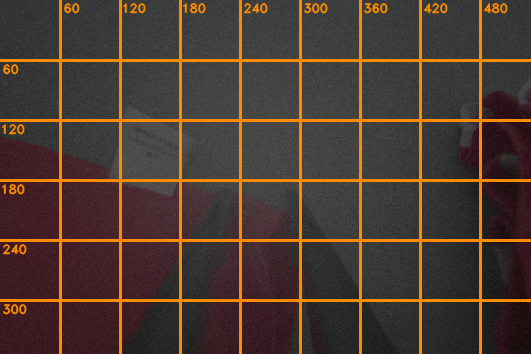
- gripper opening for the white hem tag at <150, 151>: 26 mm.
